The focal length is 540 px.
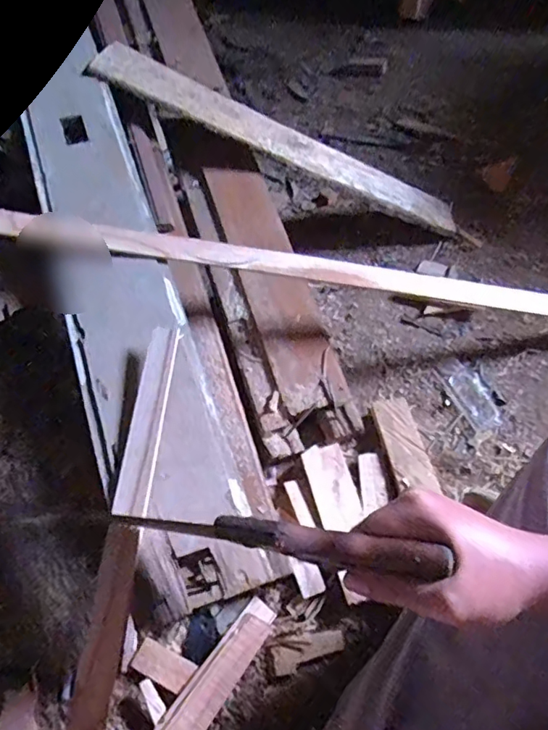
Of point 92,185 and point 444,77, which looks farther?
point 444,77

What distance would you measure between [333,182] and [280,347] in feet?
1.078

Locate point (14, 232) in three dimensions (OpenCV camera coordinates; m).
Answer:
(-0.316, -0.162, 0.653)

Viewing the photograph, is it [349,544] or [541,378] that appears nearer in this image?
[349,544]

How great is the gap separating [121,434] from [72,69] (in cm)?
58.9

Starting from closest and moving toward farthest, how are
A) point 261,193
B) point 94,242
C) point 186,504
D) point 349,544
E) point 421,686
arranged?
point 349,544 → point 421,686 → point 186,504 → point 94,242 → point 261,193

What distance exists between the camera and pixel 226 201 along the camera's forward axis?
2.819 ft

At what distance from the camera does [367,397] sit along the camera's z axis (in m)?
0.789

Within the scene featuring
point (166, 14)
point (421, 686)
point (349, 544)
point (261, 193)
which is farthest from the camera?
point (166, 14)

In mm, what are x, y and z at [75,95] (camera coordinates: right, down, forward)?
(-293, -397, 791)

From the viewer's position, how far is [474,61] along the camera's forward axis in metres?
1.039

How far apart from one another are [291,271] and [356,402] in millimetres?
221

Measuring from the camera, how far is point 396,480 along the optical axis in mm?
681

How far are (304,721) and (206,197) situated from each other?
28.75 inches

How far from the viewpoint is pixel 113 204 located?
69.6cm

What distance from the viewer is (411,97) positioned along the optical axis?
1.134 m

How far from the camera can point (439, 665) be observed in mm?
445

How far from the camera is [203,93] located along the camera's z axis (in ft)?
2.962

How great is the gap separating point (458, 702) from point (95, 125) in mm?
814

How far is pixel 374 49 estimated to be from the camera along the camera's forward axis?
112.9 centimetres

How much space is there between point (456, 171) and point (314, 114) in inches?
14.44

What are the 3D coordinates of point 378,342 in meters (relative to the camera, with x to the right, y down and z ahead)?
(0.164, -0.035, 0.848)

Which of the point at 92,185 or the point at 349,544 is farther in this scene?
the point at 92,185
